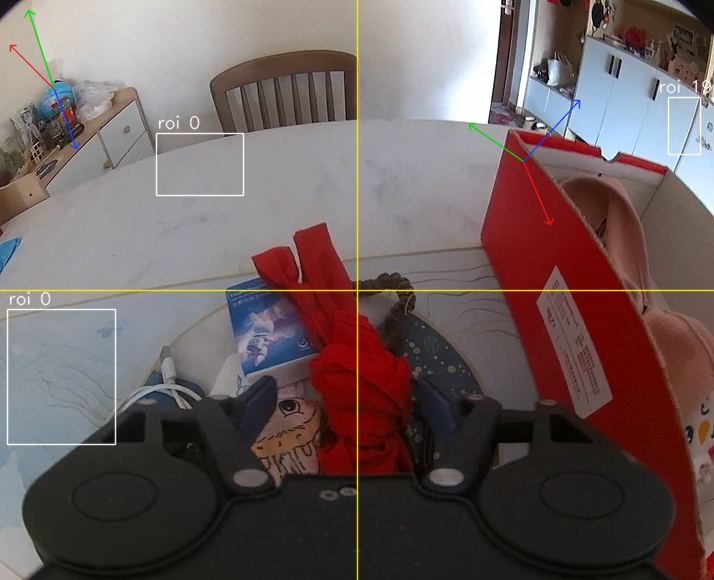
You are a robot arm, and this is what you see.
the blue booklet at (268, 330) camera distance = 0.195 m.
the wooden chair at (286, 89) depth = 0.860 m.
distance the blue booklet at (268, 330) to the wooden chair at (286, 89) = 0.964 m.
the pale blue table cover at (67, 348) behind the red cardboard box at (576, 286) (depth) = 0.084 m.
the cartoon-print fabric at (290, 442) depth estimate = 0.152 m.
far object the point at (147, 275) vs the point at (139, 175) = The point at (139, 175).
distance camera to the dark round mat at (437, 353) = 0.212 m.
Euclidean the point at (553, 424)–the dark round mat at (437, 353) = 0.133 m.
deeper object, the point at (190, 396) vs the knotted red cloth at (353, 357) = The point at (190, 396).
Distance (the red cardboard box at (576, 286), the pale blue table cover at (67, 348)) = 0.389 m.
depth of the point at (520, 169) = 0.179 m.
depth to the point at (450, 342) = 0.216 m.
